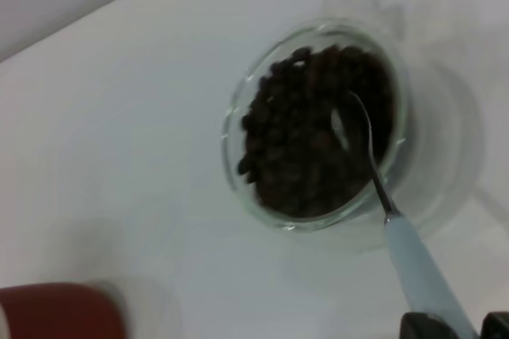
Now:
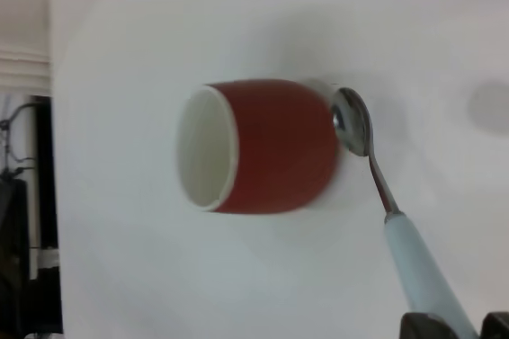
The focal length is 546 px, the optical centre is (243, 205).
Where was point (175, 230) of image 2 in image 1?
out of view
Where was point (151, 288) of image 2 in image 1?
out of view
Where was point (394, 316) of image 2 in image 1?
out of view
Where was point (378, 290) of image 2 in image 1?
out of view
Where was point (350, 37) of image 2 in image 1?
[132, 243]
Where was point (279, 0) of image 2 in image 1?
[73, 204]
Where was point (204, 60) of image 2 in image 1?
[0, 250]
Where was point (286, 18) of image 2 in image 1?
[79, 220]
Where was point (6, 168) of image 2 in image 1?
out of view
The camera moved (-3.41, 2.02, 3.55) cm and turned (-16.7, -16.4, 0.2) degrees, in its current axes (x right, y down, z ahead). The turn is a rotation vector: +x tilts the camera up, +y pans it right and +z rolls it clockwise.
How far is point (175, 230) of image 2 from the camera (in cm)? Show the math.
Same point in image 1: out of view, so can't triangulate
Depth by eye ≈ 55.5 cm
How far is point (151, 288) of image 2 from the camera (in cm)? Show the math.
Same point in image 1: out of view, so can't triangulate
Depth by eye ≈ 61.1 cm
